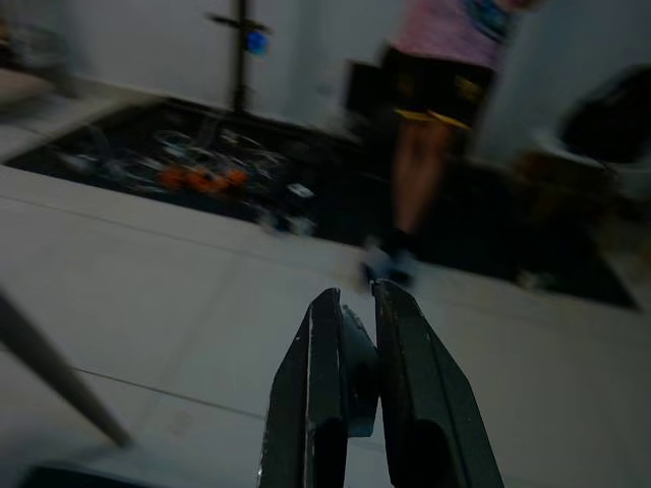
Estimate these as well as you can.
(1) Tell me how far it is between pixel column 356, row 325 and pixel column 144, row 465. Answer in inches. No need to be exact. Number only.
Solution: 36
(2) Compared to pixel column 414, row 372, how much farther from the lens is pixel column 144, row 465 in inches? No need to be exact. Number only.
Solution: 29
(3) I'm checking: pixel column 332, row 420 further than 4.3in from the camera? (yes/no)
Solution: No.
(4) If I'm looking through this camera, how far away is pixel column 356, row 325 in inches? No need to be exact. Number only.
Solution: 4
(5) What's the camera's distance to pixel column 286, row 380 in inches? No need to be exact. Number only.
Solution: 3
